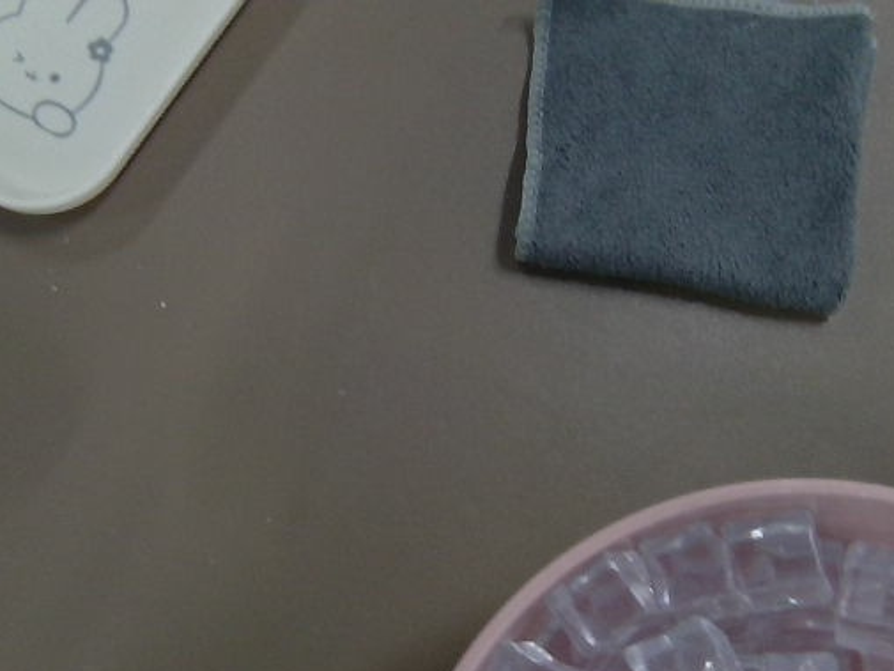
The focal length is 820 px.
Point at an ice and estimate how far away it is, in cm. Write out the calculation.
Pixel: (778, 567)
Edge pixels: (734, 571), (818, 557)
Size in the image = sqrt((818 - 734)^2 + (571 - 557)^2) = 85 px
True size ≈ 2.2 cm
Depth = focal length * true size / size in the image = 820 * 2.2 / 85 = 21.2 cm
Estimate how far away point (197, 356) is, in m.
0.305
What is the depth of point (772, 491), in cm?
19.7
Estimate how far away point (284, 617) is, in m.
0.288
